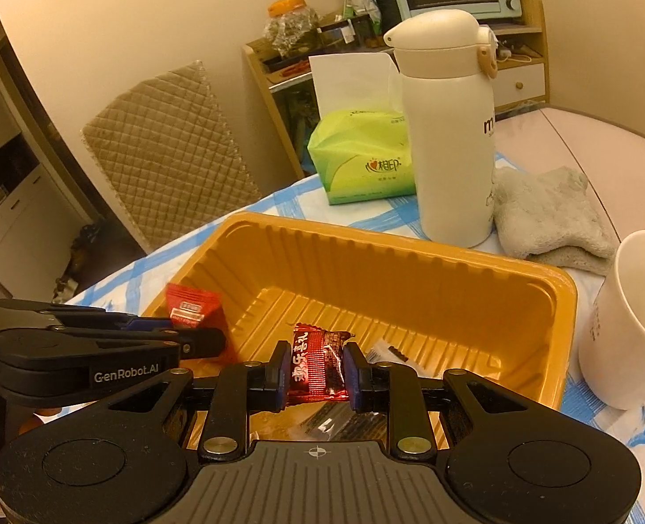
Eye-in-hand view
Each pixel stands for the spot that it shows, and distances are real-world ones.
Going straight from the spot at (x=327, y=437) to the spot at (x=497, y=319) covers 122 mm.
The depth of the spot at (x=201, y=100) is 818 mm.
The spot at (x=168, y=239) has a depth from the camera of 1016 mm.
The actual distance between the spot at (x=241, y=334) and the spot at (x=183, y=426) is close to 207 mm.
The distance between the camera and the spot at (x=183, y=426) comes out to 72 mm.
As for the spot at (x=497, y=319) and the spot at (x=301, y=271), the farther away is the spot at (x=301, y=271).
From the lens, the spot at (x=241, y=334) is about 274 mm away.
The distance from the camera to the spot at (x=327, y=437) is 170 mm.
